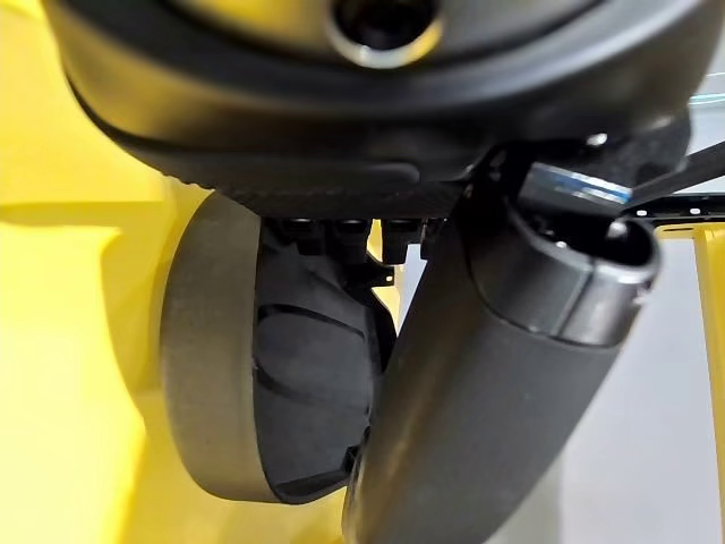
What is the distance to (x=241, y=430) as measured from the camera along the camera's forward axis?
10.5cm

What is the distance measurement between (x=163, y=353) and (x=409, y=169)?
0.095m

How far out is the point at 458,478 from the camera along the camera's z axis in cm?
6.4

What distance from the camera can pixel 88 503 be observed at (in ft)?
0.308

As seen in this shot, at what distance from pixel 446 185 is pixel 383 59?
28 millimetres

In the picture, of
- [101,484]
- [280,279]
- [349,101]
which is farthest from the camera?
[280,279]

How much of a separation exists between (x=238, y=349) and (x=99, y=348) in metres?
0.037

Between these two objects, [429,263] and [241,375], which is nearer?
[429,263]

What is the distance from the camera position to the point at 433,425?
61 mm

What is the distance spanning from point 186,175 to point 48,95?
0.183 feet

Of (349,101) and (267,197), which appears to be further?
(267,197)

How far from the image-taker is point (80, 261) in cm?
9.0

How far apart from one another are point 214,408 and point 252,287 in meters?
0.038

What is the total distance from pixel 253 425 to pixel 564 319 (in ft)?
0.306

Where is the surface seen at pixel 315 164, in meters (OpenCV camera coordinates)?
(-0.011, -0.020, 0.058)

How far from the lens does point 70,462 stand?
0.293 ft

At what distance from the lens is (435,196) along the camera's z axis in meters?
0.072

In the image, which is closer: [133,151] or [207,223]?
[133,151]

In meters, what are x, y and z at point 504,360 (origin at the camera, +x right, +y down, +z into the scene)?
(0.020, 0.012, 0.054)

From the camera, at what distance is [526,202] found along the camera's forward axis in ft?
0.169

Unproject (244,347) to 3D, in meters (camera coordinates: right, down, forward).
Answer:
(-0.040, 0.018, 0.101)

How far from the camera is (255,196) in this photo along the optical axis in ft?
0.254

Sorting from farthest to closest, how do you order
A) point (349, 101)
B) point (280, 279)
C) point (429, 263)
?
point (280, 279) → point (429, 263) → point (349, 101)
